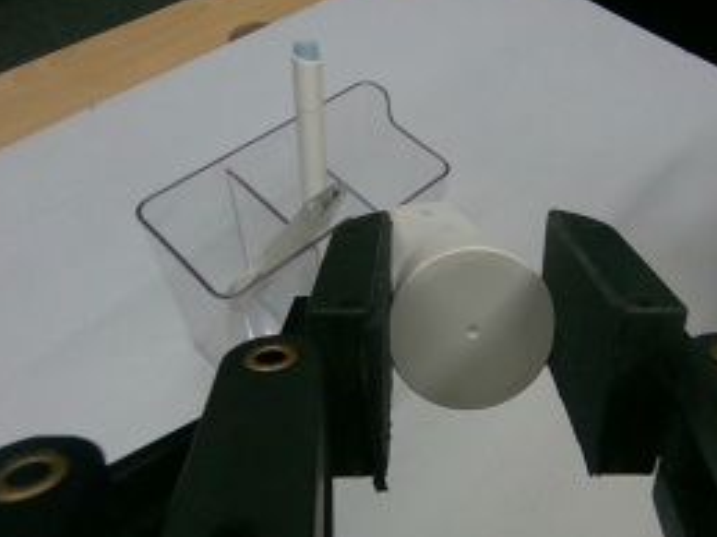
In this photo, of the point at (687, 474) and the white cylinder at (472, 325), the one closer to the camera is the point at (687, 474).
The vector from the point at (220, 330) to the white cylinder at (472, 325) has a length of 180 millimetres.
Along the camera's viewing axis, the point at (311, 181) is 285 millimetres out.
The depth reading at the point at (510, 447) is 293 millimetres.
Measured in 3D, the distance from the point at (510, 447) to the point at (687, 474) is 235 millimetres.
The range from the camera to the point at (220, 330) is 258 millimetres.
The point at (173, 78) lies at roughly 457 millimetres from the camera.
